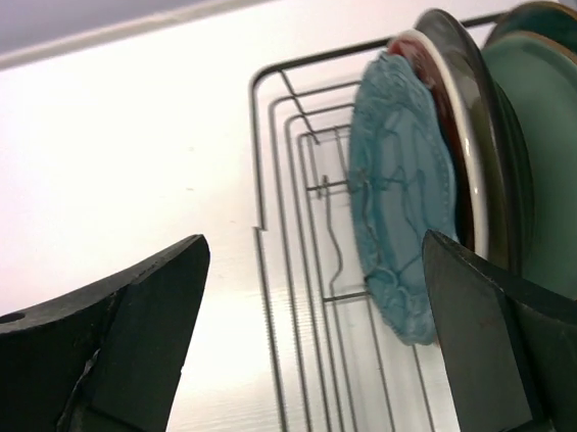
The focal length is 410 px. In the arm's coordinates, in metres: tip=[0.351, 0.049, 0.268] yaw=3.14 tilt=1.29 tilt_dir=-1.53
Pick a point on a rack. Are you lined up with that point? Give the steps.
Rack: at (345, 375)
Going straight down, the gripper lands at: (367, 316)
Error right in the image ~ -0.022 m
Error up in the image ~ -0.049 m
Image right, in the arm's axes = (cos(yaw), sin(yaw)) = (cos(3.14), sin(3.14)) = (-1.000, 0.002)
Image up, in the arm's axes = (-sin(yaw), cos(yaw)) = (-0.002, -1.000)
Move = error right * image right + error up * image up = -0.022 * (-1.000, 0.002) + (-0.049) * (-0.002, -1.000) = (0.022, 0.049) m
New position = tip + move = (0.351, 0.049) + (0.022, 0.049) = (0.373, 0.098) m
Length of the move = sqrt(0.022**2 + 0.049**2) = 0.054 m
Lined up (within 0.02 m)? 0.054 >= 0.02, so no
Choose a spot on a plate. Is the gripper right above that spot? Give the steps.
Plate: at (400, 176)
Going straight down, the gripper lands at: (367, 316)
Error right in the image ~ 0.038 m
Error up in the image ~ 0.091 m
Image right, in the arm's axes = (cos(yaw), sin(yaw)) = (cos(3.14), sin(3.14)) = (-1.000, 0.002)
Image up, in the arm's axes = (-sin(yaw), cos(yaw)) = (-0.002, -1.000)
Move = error right * image right + error up * image up = 0.038 * (-1.000, 0.002) + 0.091 * (-0.002, -1.000) = (-0.038, -0.091) m
New position = tip + move = (0.351, 0.049) + (-0.038, -0.091) = (0.313, -0.042) m
Length of the move = sqrt((-0.038)**2 + (-0.091)**2) = 0.099 m
Lined up (within 0.02 m)? 0.099 >= 0.02, so no
